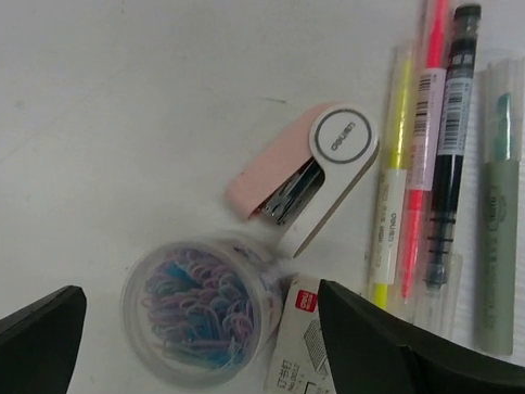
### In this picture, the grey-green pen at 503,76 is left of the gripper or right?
right

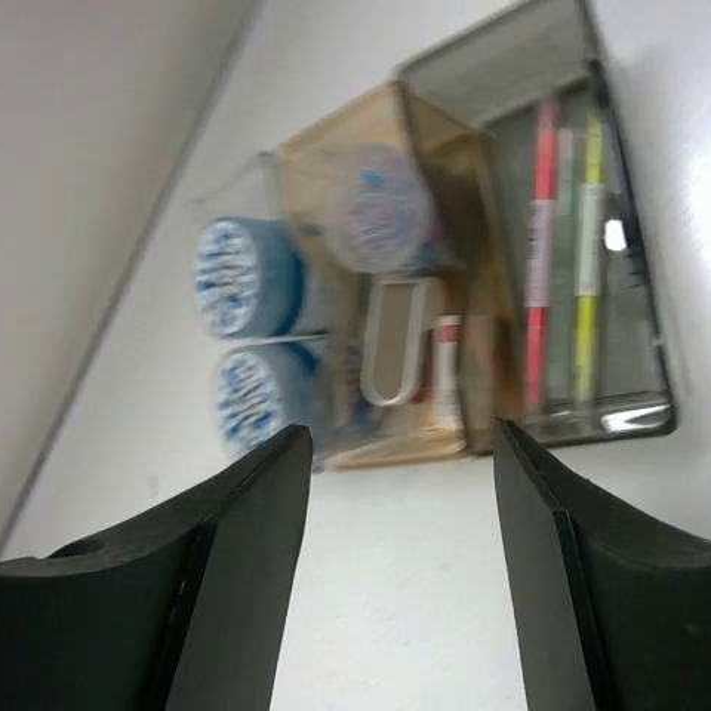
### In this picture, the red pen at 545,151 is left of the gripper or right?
right

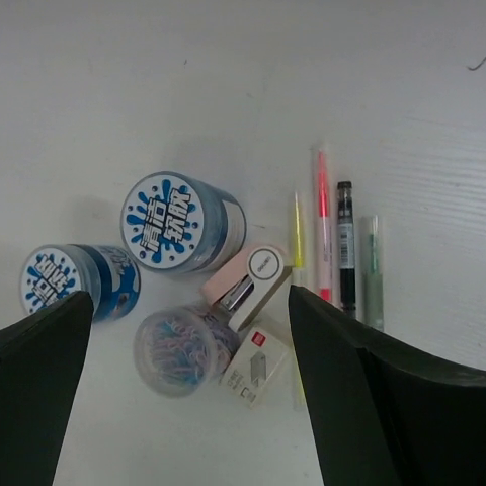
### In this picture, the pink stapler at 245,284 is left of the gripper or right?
right

